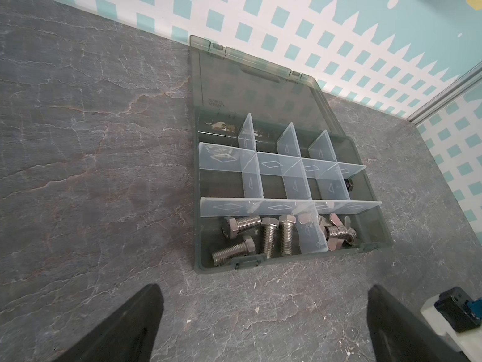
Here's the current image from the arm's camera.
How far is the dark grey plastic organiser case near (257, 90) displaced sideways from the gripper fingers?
left by 0.4 centimeters
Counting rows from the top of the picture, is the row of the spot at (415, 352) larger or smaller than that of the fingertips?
larger
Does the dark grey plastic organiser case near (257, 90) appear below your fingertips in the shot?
no
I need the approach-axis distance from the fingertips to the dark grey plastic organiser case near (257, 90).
39.1 centimeters
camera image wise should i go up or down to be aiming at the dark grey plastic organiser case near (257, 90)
up
